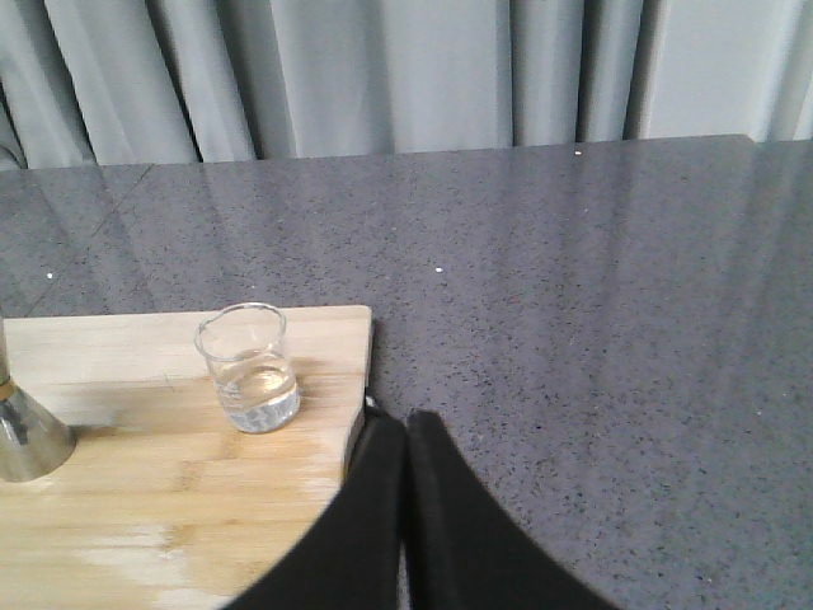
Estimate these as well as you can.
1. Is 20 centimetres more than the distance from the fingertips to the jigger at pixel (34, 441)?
No
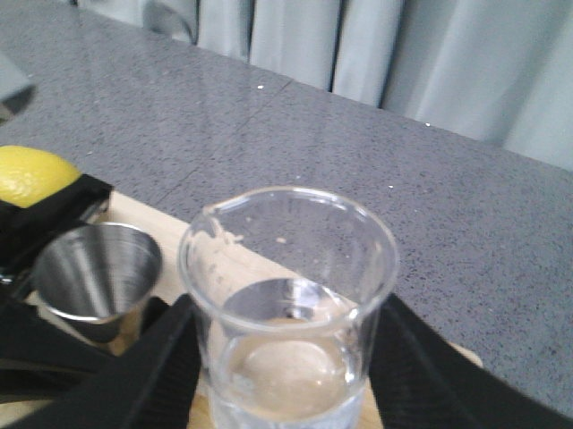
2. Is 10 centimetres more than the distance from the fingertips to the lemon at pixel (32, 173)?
No
